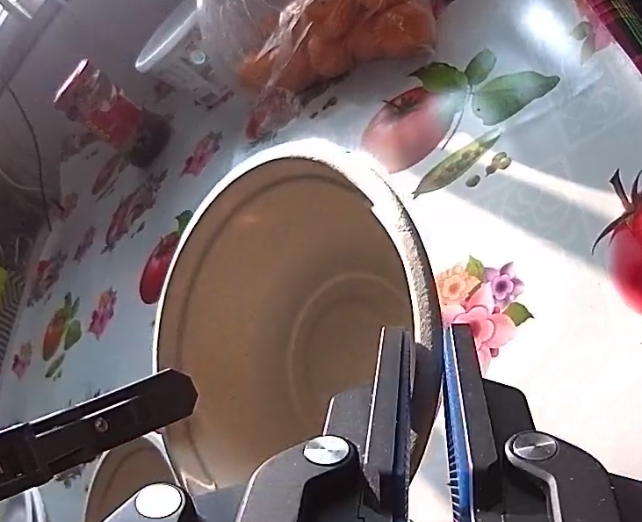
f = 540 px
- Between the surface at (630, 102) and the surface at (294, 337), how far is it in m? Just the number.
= 0.179
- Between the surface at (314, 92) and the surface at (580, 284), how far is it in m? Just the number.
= 0.284
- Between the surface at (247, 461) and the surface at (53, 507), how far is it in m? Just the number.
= 0.369
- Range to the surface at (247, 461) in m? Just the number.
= 0.190
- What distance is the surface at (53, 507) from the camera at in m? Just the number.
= 0.429
